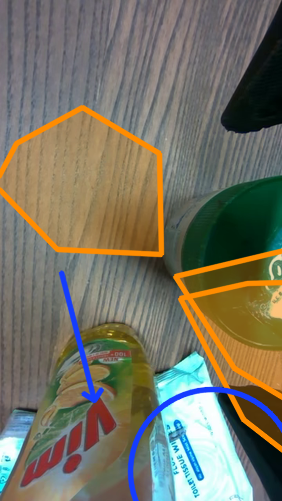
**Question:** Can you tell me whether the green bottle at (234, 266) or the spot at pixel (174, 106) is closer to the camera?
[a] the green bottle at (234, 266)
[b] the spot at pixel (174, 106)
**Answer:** [a] the green bottle at (234, 266)

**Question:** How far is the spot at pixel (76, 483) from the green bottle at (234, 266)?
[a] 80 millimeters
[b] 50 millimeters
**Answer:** [a] 80 millimeters

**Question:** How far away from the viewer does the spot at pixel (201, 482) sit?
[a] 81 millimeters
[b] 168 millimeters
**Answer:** [b] 168 millimeters

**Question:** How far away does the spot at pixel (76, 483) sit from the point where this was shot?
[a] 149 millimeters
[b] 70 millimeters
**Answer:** [b] 70 millimeters

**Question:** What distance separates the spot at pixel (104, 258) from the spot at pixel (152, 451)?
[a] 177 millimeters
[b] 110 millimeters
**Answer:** [b] 110 millimeters

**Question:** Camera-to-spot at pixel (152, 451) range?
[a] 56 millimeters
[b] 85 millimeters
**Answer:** [b] 85 millimeters

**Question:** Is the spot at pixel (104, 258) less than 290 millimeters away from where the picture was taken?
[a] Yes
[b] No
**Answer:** [a] Yes

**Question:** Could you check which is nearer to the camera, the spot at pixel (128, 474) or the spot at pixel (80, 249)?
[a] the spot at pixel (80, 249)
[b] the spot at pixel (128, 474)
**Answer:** [b] the spot at pixel (128, 474)

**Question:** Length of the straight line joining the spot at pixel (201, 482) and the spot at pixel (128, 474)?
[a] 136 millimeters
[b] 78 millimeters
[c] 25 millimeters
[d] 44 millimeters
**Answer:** [a] 136 millimeters

